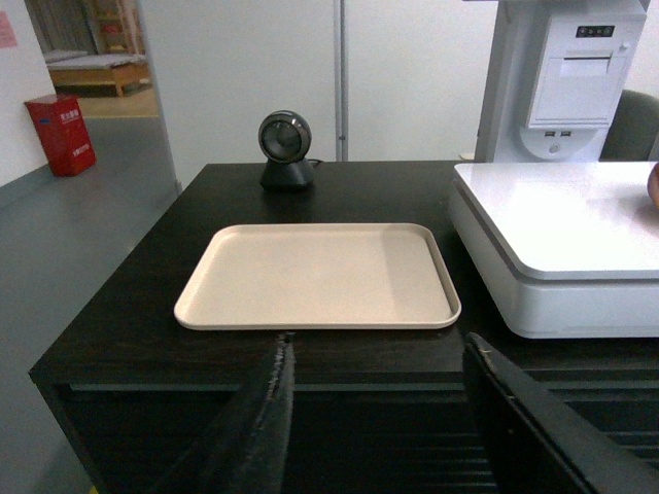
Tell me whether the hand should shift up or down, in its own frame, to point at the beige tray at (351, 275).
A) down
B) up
A

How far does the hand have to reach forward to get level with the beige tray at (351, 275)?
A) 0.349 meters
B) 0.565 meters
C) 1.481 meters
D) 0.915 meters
A

